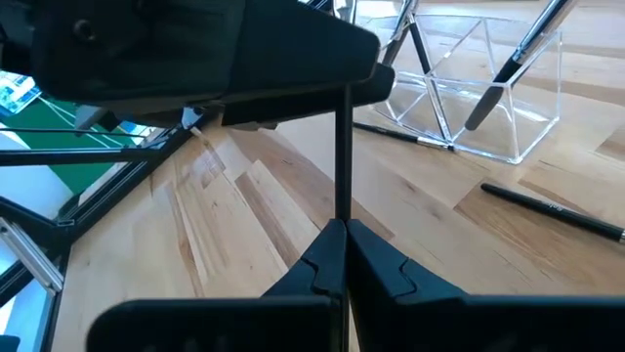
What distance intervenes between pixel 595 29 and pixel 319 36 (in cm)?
32.5

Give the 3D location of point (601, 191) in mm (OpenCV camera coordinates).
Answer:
(179, 9, 199)

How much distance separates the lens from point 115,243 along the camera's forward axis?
18.95 inches

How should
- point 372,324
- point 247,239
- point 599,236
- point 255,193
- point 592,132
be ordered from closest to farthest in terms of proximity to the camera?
point 372,324 < point 599,236 < point 592,132 < point 247,239 < point 255,193

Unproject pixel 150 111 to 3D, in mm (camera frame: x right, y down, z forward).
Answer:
(-50, -20, 95)

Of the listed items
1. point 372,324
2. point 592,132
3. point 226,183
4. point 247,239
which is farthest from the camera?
point 226,183

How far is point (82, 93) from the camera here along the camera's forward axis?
77mm

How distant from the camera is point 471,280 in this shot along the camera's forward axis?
20.5 cm

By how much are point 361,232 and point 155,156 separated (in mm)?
569

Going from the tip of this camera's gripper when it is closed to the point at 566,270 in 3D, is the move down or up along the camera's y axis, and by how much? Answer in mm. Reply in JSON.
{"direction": "down", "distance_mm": 36}

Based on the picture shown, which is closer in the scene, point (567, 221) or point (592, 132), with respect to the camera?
point (567, 221)

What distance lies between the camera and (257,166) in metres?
0.414

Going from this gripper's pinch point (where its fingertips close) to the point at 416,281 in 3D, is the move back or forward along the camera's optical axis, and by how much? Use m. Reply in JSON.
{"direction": "back", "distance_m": 0.045}

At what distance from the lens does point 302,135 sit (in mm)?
405

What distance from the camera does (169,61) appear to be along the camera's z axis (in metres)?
0.082

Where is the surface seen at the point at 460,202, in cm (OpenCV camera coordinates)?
(10.9, 2.0, 24.2)

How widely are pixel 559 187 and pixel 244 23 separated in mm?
230

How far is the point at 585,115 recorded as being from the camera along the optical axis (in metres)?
0.233

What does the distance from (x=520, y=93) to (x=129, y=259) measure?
1.655ft

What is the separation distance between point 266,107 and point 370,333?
9.2 centimetres

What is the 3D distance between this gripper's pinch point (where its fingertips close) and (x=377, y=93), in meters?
0.049

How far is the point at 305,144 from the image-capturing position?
1.279ft

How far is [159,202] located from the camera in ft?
1.608

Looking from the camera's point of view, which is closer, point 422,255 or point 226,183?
point 422,255

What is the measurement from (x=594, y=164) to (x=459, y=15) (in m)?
0.265

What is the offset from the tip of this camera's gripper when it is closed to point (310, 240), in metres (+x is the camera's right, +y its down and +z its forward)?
(-0.018, 0.040, 0.186)

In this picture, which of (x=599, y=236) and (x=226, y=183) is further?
(x=226, y=183)
